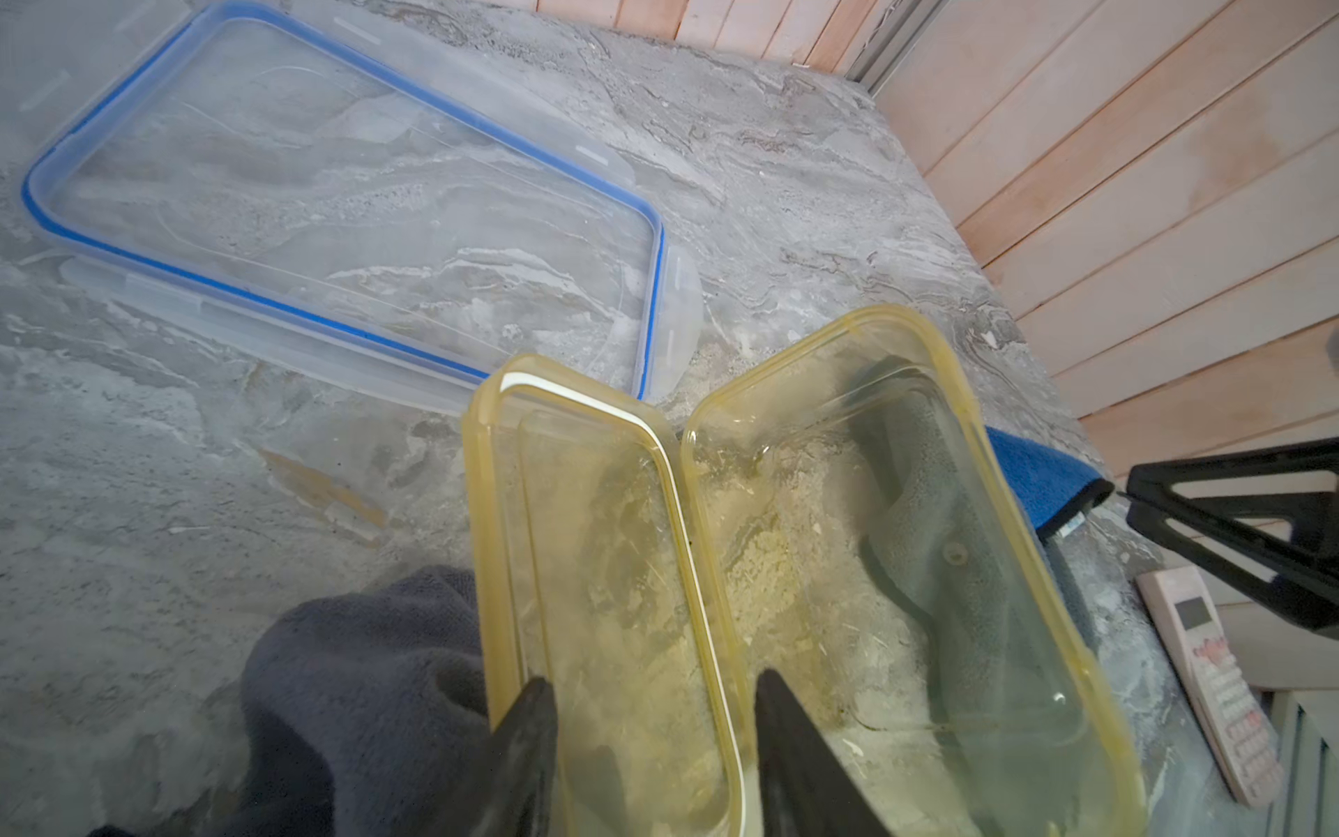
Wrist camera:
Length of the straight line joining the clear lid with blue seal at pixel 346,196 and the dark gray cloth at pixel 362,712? 8.2 inches.
